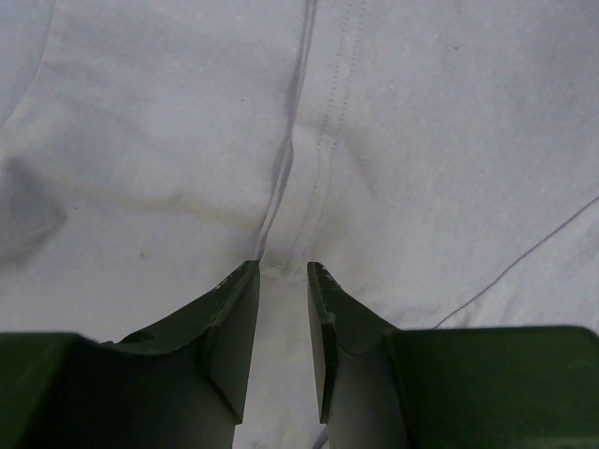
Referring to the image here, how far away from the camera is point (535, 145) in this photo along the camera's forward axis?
166mm

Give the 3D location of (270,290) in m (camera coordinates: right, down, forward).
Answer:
(-0.011, 0.030, 0.182)

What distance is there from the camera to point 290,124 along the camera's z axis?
0.531 feet

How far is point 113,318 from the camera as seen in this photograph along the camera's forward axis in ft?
0.609

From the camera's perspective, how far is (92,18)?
0.483 feet

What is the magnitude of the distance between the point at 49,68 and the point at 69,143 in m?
0.031

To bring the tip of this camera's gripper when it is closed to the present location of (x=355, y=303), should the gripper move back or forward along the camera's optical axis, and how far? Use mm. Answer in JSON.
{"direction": "back", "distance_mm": 51}

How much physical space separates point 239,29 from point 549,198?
16.3 centimetres

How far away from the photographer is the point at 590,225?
179 millimetres

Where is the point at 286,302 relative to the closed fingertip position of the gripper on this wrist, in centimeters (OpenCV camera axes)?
(0.2, 2.0, 3.5)

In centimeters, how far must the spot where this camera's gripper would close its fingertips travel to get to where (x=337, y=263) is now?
4.1

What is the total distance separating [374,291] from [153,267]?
0.364 feet

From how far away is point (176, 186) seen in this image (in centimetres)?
16.8

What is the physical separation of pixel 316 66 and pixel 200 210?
3.26 inches

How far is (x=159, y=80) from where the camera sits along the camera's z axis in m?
0.155

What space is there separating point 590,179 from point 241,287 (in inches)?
6.83

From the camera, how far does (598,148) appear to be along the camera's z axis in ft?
0.549

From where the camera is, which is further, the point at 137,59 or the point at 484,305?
the point at 484,305

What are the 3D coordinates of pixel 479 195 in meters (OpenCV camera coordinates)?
(0.089, -0.016, 0.172)

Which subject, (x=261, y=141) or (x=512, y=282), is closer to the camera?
(x=261, y=141)

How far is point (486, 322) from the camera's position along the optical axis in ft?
0.633

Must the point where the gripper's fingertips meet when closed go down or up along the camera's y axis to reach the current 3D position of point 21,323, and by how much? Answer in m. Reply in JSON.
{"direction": "down", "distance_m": 0.031}

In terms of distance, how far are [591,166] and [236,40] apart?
17.2cm

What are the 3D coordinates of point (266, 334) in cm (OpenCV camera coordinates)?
(-1.4, 5.4, 18.9)

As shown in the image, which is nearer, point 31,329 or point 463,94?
point 463,94
